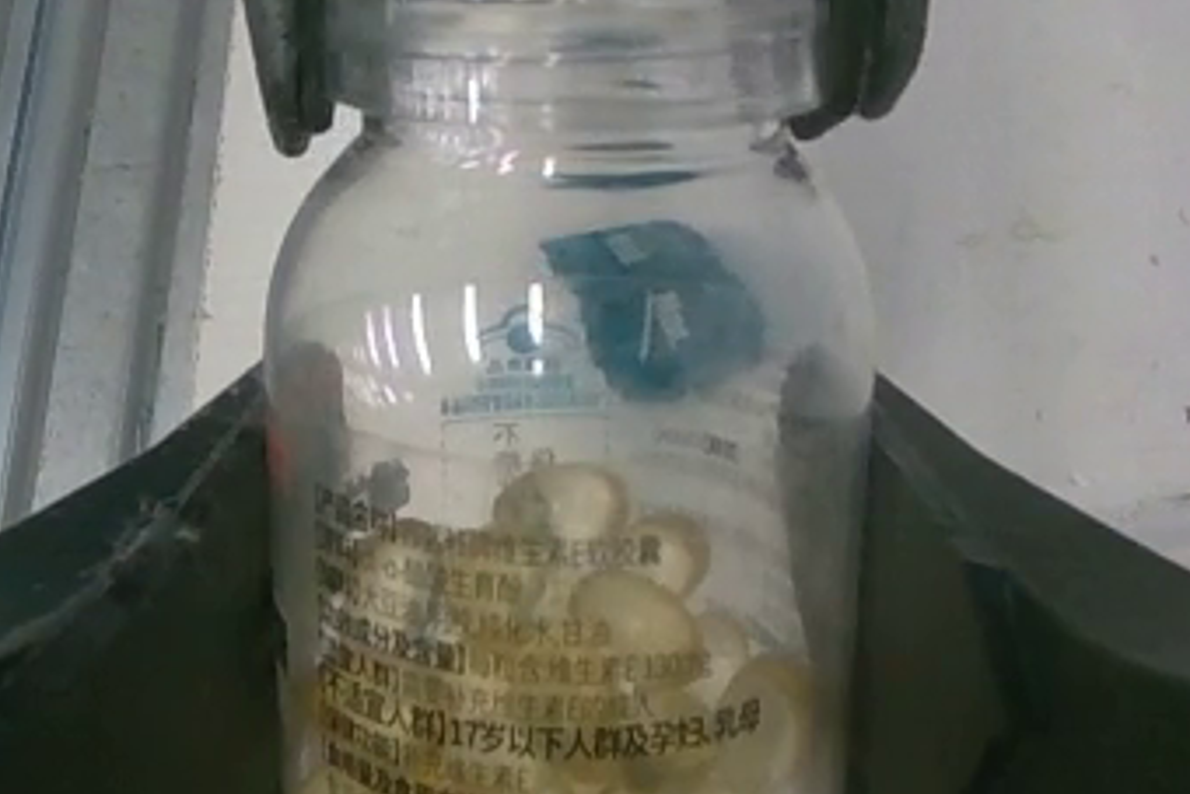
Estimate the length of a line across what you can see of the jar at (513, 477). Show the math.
Actual size ≈ 4.7 cm
Edge pixels: (274, 477), (859, 477)
Apparent size = 859 - 274 = 585 px
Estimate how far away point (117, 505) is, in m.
0.098
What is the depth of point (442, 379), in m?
0.096
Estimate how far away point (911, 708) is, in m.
0.101
